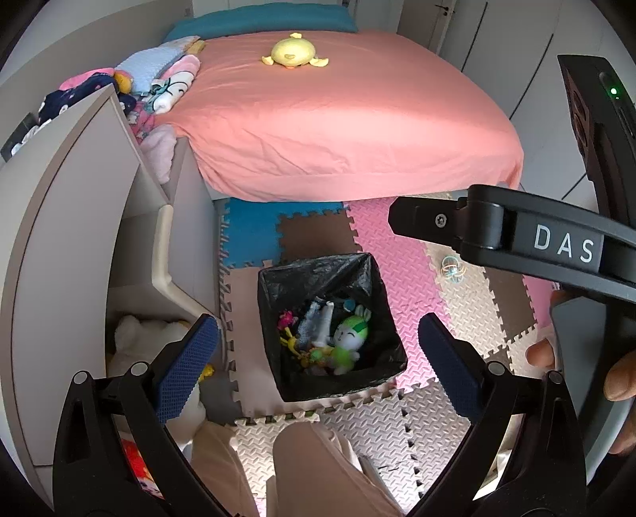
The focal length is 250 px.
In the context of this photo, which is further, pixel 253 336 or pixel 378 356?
pixel 253 336

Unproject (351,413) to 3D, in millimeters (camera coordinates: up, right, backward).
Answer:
(-515, 105, -671)

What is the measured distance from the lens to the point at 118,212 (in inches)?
11.36

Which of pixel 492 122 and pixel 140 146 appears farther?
pixel 492 122

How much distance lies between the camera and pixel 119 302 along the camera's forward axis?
45.2 centimetres

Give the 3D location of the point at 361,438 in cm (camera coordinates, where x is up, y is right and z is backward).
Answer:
(-59.9, 14.0, -62.9)

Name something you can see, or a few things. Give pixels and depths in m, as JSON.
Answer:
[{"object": "foam mat", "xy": [469, 302], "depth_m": 0.876}, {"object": "pale tube-like box", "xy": [324, 321], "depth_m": 0.763}, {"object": "yellow duck", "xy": [291, 52], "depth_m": 0.726}, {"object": "bed", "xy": [358, 119], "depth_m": 0.700}, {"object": "green-and-white plush", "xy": [348, 338], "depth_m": 0.703}, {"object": "bin", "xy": [274, 286], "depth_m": 0.685}]

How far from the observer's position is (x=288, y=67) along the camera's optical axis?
2.566 ft

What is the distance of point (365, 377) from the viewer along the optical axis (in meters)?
0.560

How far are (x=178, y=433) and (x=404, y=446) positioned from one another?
0.719m

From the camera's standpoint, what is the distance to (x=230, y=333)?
0.783 meters

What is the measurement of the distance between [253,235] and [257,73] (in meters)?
0.665

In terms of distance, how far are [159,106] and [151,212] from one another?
1.322ft

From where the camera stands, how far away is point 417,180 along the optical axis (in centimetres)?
96.6

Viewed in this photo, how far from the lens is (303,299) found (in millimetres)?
776

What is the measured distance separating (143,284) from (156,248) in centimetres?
8.1

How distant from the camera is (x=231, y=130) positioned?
643 mm

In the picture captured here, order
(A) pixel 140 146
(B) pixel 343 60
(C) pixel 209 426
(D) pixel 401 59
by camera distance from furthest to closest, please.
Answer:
(D) pixel 401 59
(B) pixel 343 60
(C) pixel 209 426
(A) pixel 140 146
